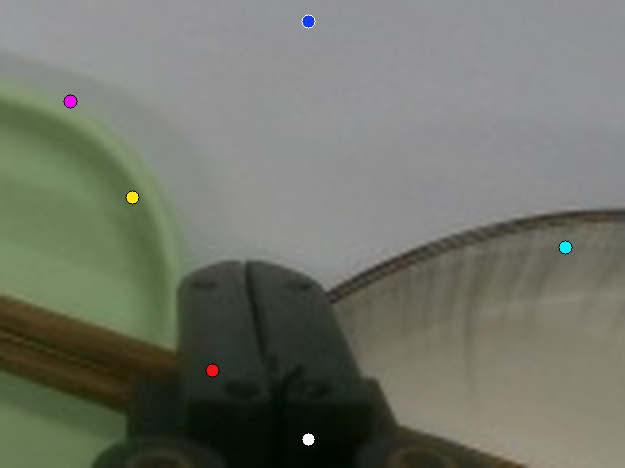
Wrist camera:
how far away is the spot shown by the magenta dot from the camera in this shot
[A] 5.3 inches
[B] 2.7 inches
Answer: A
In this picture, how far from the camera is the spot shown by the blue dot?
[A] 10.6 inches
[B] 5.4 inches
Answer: B
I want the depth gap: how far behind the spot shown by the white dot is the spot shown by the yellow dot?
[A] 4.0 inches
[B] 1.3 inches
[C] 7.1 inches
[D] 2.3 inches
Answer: D
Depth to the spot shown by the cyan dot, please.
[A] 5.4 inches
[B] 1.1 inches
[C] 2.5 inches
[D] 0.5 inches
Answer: A
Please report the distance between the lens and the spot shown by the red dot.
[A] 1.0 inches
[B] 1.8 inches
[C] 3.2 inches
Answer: C
